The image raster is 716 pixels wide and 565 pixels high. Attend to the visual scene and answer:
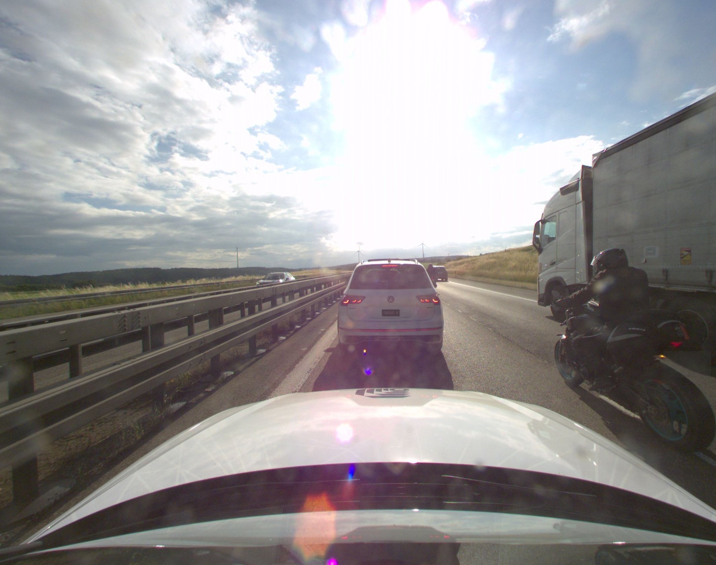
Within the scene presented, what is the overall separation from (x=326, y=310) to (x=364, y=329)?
7.43 metres

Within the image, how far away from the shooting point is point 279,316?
6970mm

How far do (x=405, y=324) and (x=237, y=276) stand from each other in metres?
37.7

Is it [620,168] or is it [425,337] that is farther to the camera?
[620,168]

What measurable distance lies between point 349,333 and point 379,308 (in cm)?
76

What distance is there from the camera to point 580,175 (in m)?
7.74

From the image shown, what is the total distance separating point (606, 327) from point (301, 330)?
679 centimetres

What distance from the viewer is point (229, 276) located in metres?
36.4

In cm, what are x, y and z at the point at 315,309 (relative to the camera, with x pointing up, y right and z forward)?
(-108, -167, 1366)

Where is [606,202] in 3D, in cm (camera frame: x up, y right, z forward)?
(164, 521, 644)

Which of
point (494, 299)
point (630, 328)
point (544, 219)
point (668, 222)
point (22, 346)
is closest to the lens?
point (22, 346)

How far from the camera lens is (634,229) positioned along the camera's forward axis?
5775 millimetres

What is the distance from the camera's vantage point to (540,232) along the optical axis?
903 cm

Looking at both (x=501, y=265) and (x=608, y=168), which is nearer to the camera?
(x=608, y=168)

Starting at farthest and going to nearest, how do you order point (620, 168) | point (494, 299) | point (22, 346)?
point (494, 299), point (620, 168), point (22, 346)

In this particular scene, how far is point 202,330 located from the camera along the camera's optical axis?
4624 mm

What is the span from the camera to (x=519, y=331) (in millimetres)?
7225

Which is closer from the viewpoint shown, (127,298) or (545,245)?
(545,245)

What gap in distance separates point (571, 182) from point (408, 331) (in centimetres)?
645

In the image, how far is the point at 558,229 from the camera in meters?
8.97

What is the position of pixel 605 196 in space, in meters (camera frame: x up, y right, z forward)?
(1.79, 5.27, 6.53)

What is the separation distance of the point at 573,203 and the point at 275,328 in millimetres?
7934

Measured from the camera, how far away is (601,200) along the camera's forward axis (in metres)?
6.64
